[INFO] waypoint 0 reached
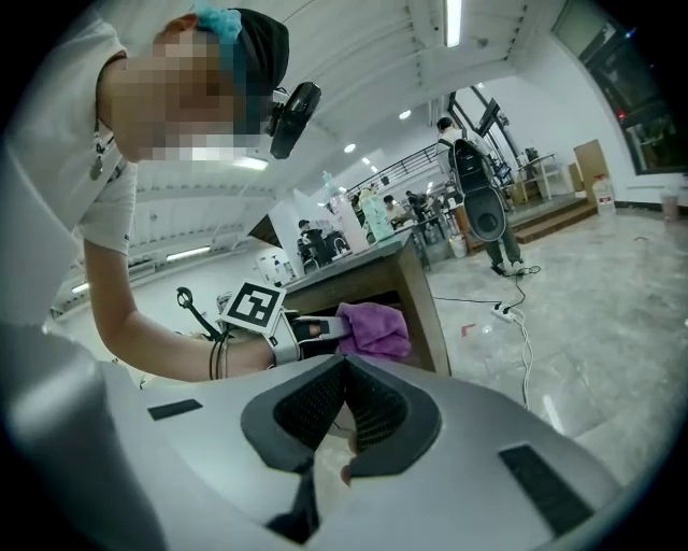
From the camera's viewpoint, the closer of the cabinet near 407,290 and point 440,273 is the cabinet near 407,290.
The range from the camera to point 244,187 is 2.48m.
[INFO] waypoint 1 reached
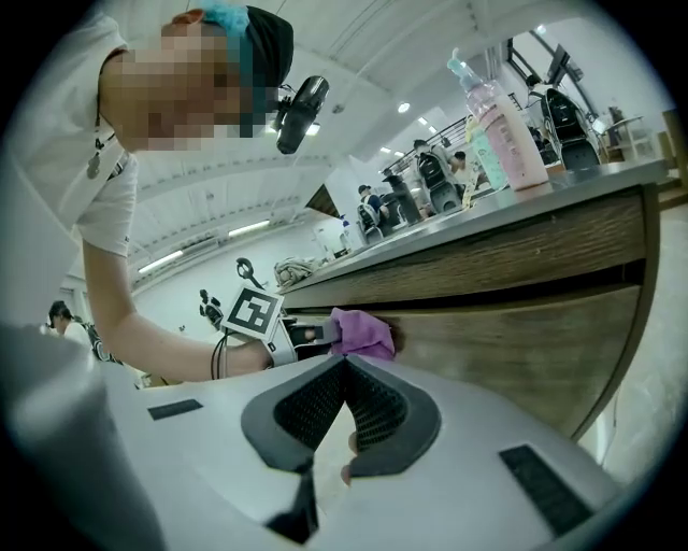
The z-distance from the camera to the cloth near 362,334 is 0.22m.
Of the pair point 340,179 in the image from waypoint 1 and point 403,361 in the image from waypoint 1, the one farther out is point 340,179 in the image from waypoint 1.
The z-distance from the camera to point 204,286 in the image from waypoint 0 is 3.84m.
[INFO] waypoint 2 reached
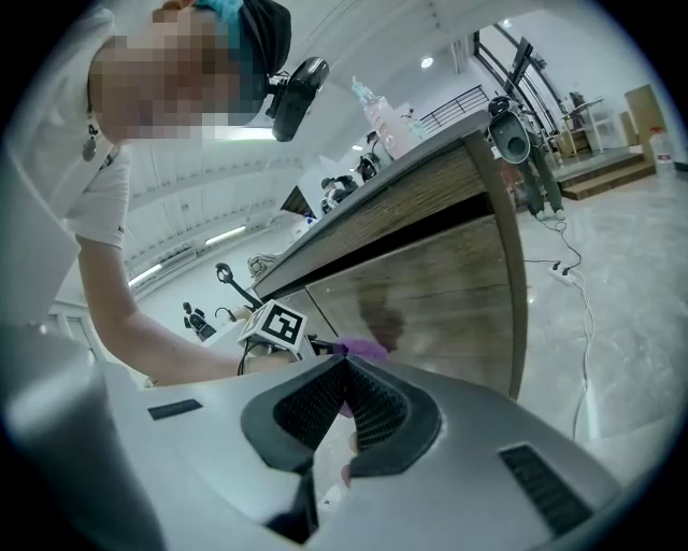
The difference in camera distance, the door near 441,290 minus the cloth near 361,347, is -0.09m.
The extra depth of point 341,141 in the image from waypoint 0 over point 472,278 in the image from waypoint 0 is 1.00m.
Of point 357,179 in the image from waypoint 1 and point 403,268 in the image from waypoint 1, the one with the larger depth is point 357,179 in the image from waypoint 1.
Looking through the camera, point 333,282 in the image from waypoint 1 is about 0.27m away.
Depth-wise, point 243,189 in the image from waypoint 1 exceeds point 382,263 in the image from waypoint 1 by 2.57m.
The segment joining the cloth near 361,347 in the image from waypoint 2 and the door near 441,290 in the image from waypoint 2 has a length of 0.17m.
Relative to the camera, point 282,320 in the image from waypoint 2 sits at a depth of 0.22m.
